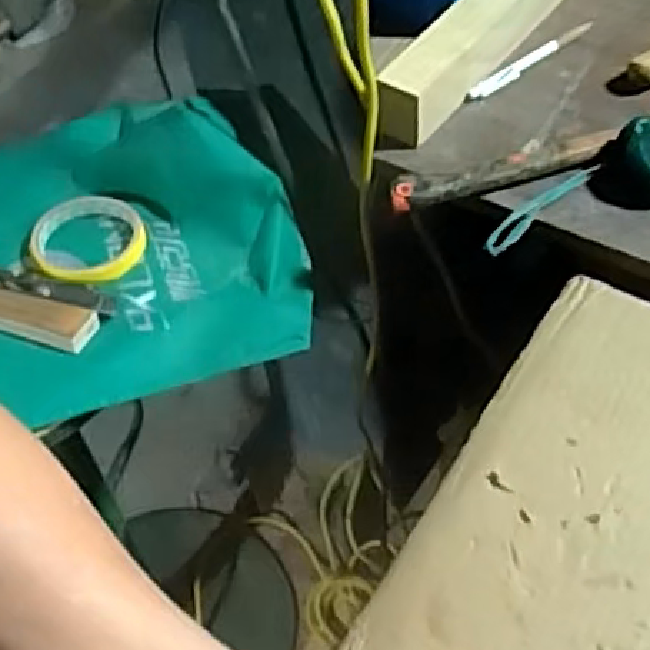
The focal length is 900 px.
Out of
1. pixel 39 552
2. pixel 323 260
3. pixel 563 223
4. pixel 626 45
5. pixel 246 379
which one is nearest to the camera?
pixel 39 552

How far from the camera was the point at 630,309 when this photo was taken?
0.62 meters

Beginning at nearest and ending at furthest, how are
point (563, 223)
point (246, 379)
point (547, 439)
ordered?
point (547, 439)
point (563, 223)
point (246, 379)

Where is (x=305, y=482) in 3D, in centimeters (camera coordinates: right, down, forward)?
(-3.1, 24.4, 139.8)

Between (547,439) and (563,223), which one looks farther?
(563,223)

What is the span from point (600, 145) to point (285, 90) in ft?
0.95

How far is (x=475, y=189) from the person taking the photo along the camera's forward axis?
26.51 inches

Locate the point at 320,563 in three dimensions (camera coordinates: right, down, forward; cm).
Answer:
(-0.6, 36.4, 136.8)

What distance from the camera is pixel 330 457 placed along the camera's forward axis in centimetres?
137.0

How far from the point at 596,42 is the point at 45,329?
52.1 centimetres

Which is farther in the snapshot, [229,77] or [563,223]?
[229,77]

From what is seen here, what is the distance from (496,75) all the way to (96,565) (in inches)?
21.93

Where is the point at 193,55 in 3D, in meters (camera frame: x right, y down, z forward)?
(-0.122, -0.250, 0.850)

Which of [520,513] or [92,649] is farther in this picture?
[520,513]

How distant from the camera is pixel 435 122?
72.6 cm

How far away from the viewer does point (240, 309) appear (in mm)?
715

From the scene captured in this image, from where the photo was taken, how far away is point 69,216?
768 mm

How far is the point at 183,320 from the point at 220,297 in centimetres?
3.8

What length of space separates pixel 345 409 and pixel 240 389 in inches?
15.34

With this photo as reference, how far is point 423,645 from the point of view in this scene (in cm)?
49.1

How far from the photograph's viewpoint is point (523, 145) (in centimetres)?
70.8

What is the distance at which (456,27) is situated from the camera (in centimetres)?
72.3

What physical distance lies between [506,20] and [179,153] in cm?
29.4
